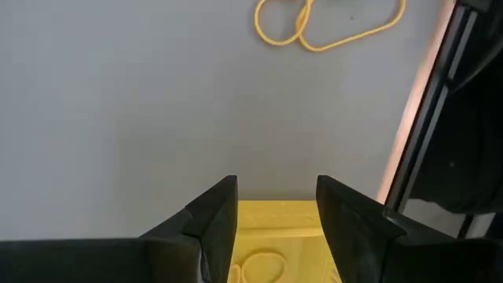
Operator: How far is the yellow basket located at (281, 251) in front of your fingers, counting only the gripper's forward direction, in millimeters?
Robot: 54 millimeters along the approach axis.
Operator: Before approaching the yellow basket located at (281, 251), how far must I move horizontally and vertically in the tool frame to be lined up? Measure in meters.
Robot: Move the gripper 0.010 meters right and 0.085 meters down.
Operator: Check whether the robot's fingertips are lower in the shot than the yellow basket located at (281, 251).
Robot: No.
